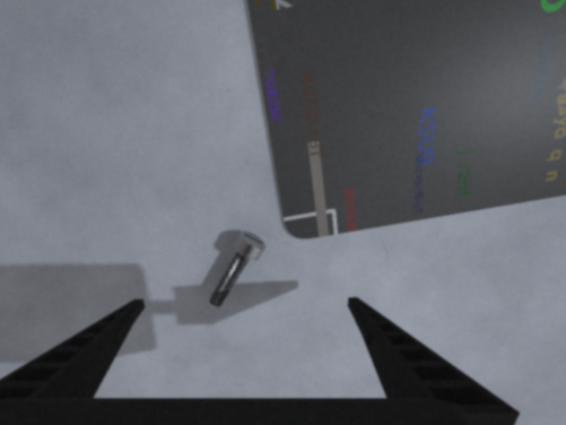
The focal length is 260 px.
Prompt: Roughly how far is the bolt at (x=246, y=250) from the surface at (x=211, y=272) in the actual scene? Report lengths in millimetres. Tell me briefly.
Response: Roughly 34 millimetres in a straight line.

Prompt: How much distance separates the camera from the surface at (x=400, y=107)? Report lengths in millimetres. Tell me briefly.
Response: 125 millimetres.

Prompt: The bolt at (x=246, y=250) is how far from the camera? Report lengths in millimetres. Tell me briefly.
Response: 124 millimetres from the camera.

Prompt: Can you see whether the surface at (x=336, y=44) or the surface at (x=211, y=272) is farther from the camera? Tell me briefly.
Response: Farther: the surface at (x=211, y=272)

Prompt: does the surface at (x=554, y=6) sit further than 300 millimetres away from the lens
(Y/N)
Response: N

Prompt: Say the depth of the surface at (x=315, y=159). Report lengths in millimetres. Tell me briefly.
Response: Roughly 128 millimetres.

